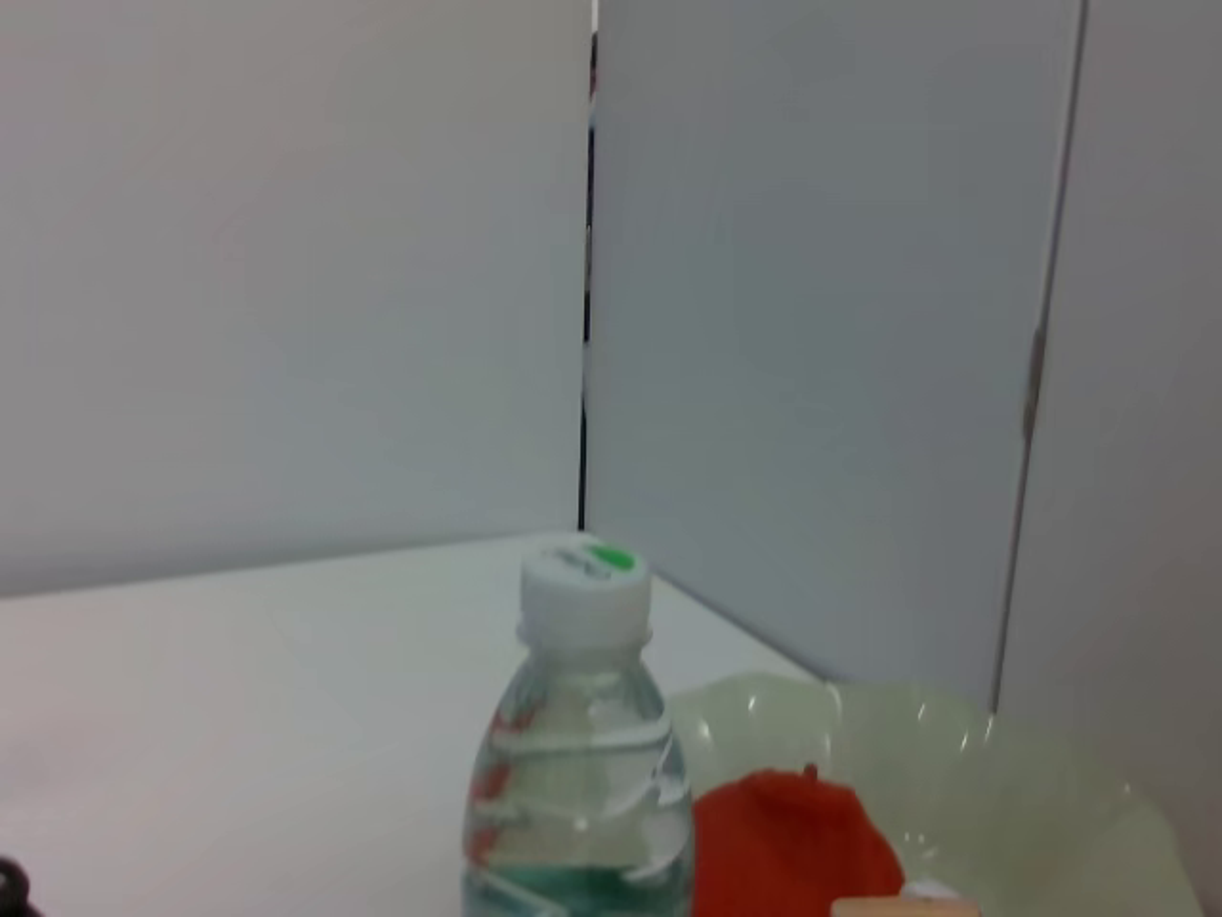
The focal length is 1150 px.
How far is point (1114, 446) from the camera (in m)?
0.458
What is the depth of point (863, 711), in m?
0.494
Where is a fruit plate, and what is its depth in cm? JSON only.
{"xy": [1070, 803], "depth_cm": 43.0}
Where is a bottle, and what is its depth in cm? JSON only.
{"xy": [583, 765], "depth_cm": 28.1}
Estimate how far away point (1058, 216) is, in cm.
47.1
